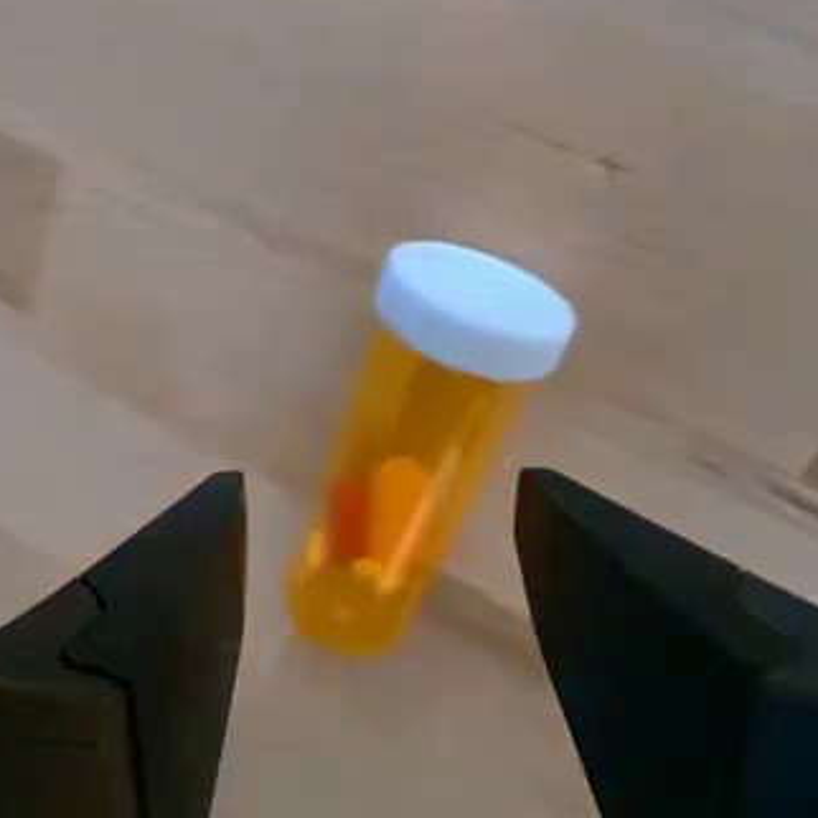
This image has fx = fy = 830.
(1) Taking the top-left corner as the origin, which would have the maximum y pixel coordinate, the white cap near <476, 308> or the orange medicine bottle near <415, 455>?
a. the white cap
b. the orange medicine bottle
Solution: b
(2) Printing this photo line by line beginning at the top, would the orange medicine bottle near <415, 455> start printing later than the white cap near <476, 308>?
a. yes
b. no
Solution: a
